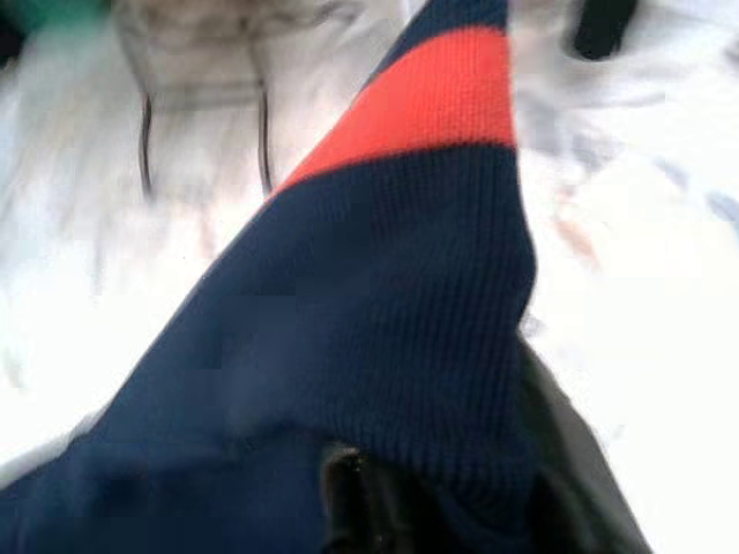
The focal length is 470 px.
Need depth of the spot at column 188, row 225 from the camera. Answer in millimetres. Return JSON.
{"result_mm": 1147}

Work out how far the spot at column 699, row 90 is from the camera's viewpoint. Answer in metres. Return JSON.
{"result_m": 0.827}

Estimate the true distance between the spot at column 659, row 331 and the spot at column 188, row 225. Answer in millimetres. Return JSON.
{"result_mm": 1019}

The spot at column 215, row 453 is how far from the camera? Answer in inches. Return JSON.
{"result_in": 3.5}

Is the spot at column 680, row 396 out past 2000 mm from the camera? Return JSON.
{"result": false}

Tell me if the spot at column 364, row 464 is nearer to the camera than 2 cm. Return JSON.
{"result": false}

